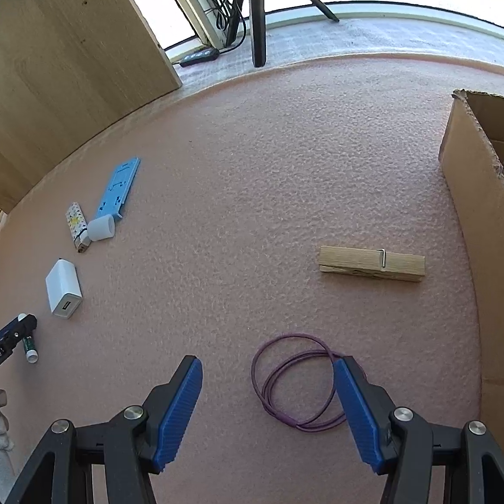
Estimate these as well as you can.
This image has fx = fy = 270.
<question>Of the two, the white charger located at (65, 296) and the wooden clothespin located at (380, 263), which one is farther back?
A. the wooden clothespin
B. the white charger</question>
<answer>B.</answer>
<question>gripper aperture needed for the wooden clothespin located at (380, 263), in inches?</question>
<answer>0.6 in</answer>
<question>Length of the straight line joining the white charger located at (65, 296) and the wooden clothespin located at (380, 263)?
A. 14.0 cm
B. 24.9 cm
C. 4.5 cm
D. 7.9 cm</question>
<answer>B.</answer>
